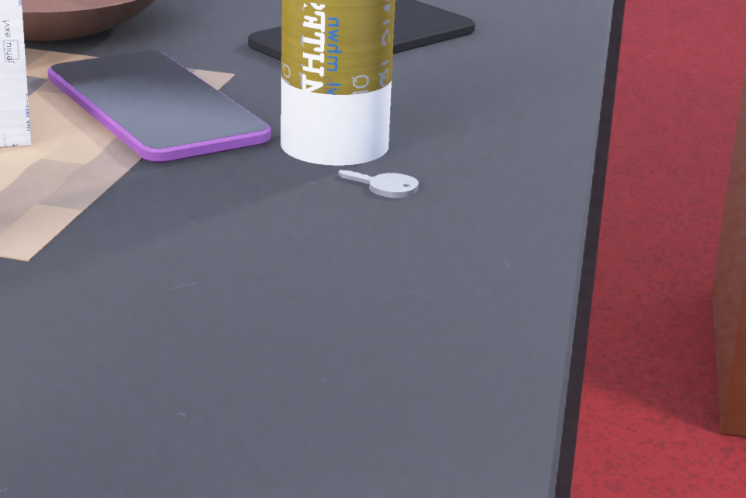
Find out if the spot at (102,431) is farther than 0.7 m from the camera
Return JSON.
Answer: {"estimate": false}
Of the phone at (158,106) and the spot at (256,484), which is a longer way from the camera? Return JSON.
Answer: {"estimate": "phone at (158,106)"}
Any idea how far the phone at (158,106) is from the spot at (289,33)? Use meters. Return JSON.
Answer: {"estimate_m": 0.11}
